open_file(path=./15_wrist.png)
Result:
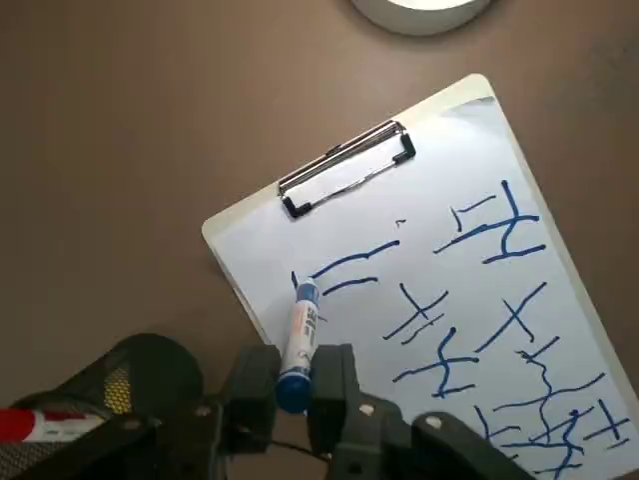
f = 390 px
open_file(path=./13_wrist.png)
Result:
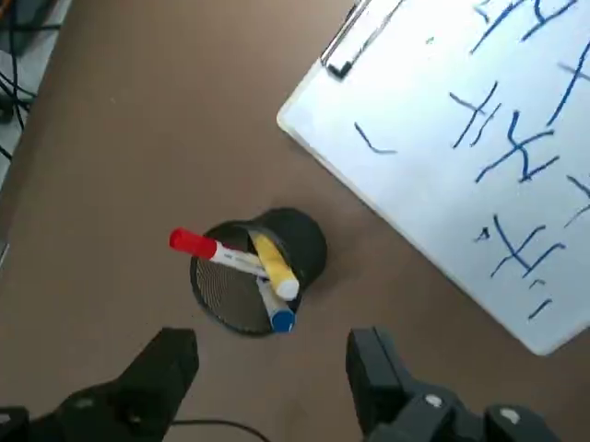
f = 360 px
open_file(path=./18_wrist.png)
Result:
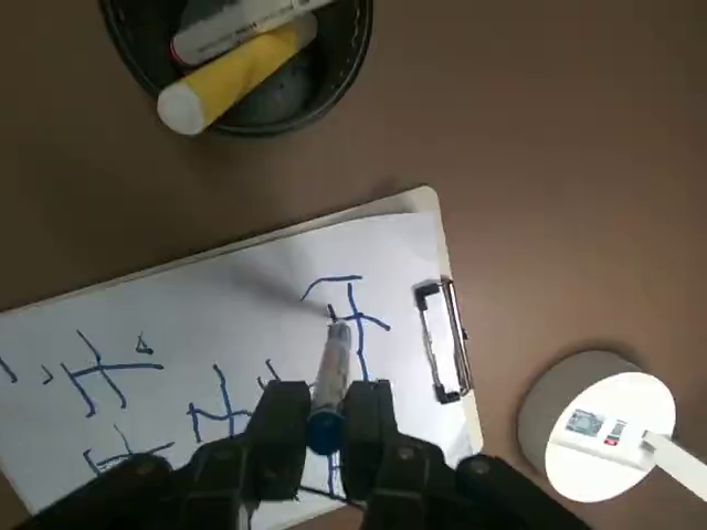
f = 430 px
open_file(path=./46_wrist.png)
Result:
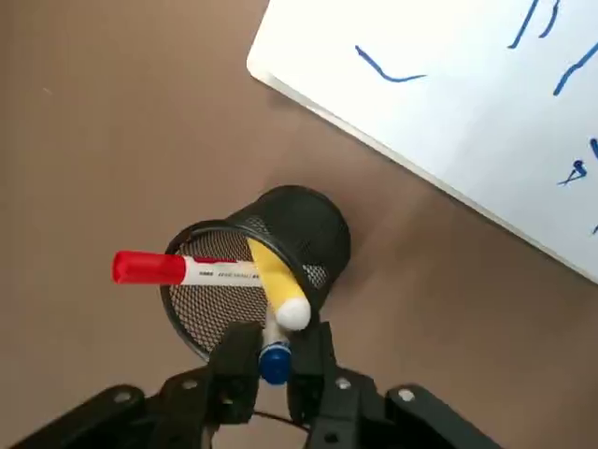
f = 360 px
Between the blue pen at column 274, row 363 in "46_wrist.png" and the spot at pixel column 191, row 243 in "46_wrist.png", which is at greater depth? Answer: The spot at pixel column 191, row 243 in "46_wrist.png", it's more distant.
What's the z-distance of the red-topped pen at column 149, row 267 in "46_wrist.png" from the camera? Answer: Depth: 16.8 cm.
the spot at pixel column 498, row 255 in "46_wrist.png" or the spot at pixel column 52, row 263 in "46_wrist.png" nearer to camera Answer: the spot at pixel column 498, row 255 in "46_wrist.png"
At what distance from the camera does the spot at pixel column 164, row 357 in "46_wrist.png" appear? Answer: It's 35.8 cm away.
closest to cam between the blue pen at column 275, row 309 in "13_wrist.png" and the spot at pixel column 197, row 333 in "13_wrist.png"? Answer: It looks like the blue pen at column 275, row 309 in "13_wrist.png" is nearer.
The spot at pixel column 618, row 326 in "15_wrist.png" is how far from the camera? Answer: About 27.2 cm from the camera.
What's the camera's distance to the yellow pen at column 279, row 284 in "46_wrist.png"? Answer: 16.5 cm, roughly.
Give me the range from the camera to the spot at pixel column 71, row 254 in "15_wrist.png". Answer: Depth: 28.8 cm.
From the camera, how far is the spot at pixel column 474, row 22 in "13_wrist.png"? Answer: Maybe 26.6 cm.
